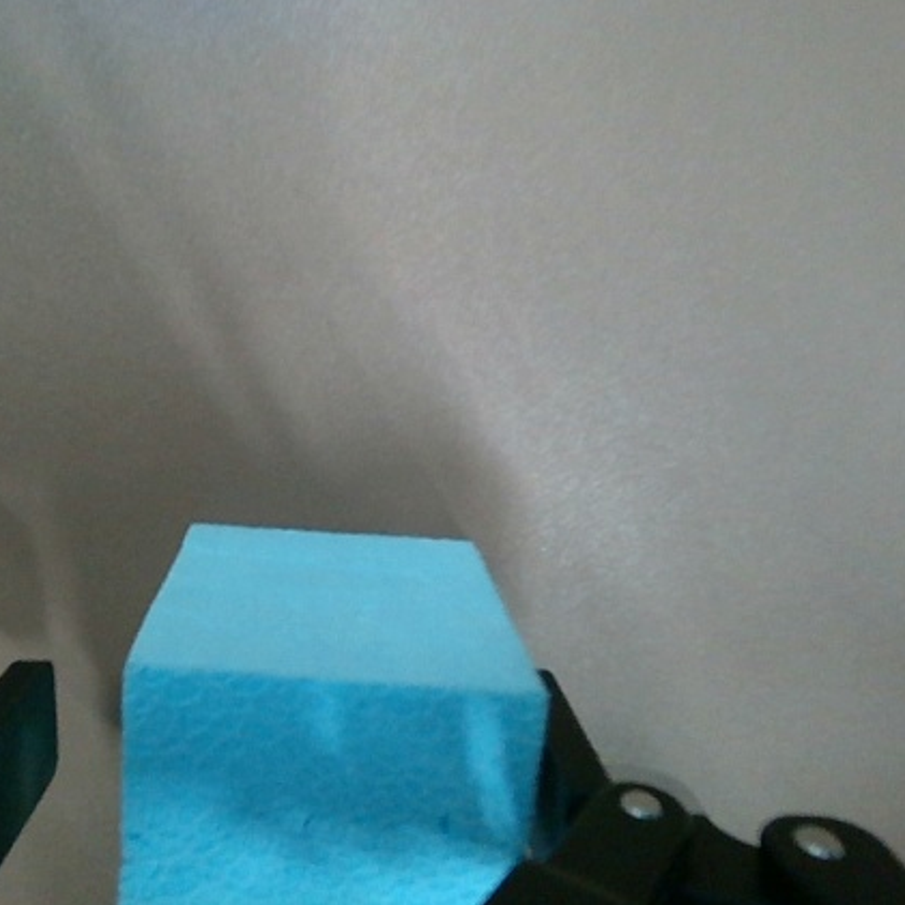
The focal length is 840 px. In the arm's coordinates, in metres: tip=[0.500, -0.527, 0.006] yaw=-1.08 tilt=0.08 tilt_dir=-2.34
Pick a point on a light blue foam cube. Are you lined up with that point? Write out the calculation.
Light blue foam cube: at (319, 740)
Where the gripper would land: (283, 717)
Error right in the image: about 0.007 m
Error up in the image: about 0.026 m (measured in the arm's xy plane; from this camera angle, the point appears below the landing spot)
Image right, in the arm's axes = (cos(yaw), sin(yaw)) = (cos(-1.08), sin(-1.08)) = (0.471, -0.882)
Image up, in the arm's axes = (-sin(yaw), cos(yaw)) = (0.882, 0.471)
Move = error right * image right + error up * image up = 0.007 * (0.471, -0.882) + 0.026 * (0.882, 0.471) = (0.026, 0.006) m
Target = tip + move = (0.500, -0.527) + (0.026, 0.006) = (0.526, -0.521) m
Length of the move = sqrt(0.026^2 + 0.006^2) = 0.027 m
Lined up (within 0.02 m)? 0.027 >= 0.02, so no
